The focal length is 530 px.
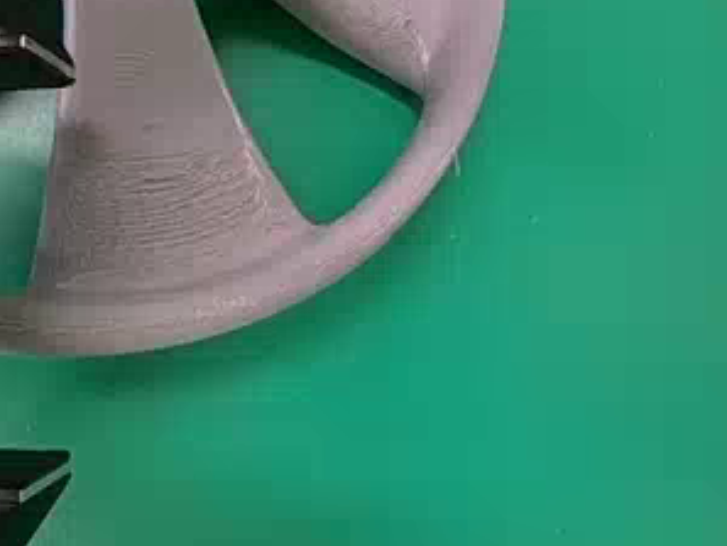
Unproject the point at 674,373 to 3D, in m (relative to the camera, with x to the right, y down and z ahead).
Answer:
(0.181, 0.059, 0.323)

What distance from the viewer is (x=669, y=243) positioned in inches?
12.96

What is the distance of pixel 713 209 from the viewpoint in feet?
1.110

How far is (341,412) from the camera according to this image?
0.276 m

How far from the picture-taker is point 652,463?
315 millimetres

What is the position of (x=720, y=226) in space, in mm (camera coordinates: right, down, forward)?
(218, -29, 339)

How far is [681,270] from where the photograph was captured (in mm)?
330

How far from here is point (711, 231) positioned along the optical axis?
1.104 feet

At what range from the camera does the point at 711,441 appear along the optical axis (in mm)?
325

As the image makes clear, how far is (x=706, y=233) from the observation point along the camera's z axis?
33.6 centimetres

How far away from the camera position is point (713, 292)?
0.334 meters

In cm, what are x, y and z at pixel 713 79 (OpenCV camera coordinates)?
(21.8, -12.1, 34.4)
